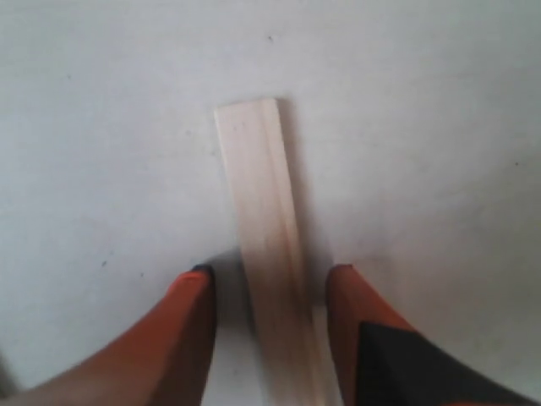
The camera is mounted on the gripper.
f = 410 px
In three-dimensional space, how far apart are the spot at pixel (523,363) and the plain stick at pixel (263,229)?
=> approximately 10.9 centimeters
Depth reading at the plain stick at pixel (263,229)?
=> approximately 11.6 centimeters
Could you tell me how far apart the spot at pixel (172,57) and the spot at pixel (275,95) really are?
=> approximately 2.9 centimeters
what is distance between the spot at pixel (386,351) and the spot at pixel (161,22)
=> approximately 9.4 centimeters
